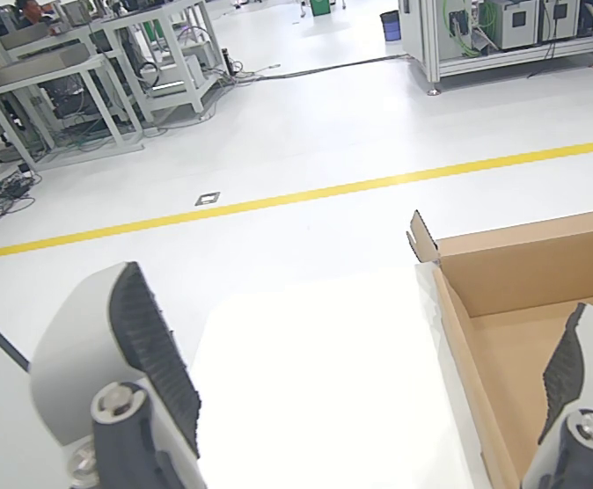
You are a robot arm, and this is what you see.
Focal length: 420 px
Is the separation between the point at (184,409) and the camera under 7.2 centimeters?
no
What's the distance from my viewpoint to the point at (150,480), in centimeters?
6.9
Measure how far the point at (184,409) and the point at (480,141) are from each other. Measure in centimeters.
242.3
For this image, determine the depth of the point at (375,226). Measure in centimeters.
182.6
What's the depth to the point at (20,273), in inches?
90.4
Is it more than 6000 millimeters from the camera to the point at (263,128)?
no
